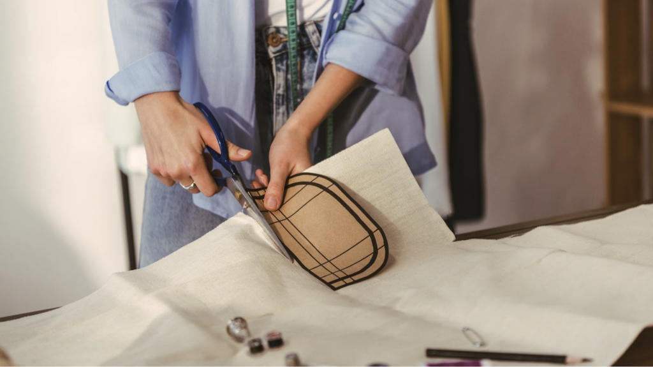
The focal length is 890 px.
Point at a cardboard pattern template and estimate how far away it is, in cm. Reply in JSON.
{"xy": [326, 230], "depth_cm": 106.1}
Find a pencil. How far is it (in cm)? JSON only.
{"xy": [505, 356], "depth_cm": 84.3}
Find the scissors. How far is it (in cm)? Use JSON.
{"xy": [238, 180], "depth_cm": 108.5}
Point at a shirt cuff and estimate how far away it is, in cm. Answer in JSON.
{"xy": [369, 59], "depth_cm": 126.0}
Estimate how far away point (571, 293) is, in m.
0.925
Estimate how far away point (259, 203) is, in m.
1.093
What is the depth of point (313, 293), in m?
0.980
